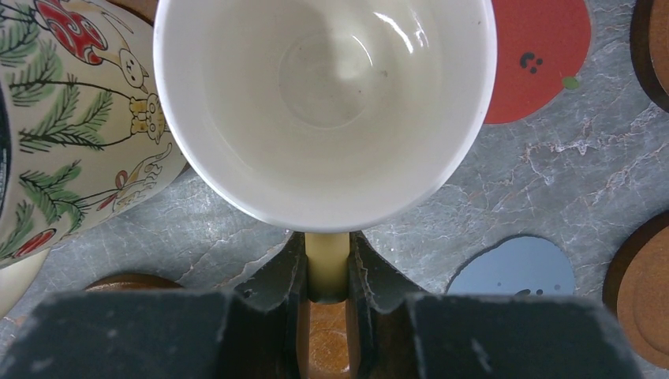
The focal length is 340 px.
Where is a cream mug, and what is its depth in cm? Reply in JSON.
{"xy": [323, 103], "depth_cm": 11.6}
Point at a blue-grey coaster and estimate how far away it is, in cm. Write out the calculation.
Pixel: (517, 272)
Edge pixels: (466, 265), (571, 265)
Size in the image = 571 − 466 = 105 px
Actual size ≈ 6.6 cm
Depth = focal length × actual size / size in the image = 340 × 6.6 / 105 = 21.4 cm
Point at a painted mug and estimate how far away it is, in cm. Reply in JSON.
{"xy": [63, 118], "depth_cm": 8.5}
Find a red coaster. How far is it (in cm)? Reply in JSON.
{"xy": [544, 55], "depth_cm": 18.3}
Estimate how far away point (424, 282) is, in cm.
21.2
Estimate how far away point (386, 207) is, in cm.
8.4
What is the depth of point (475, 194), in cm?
20.0
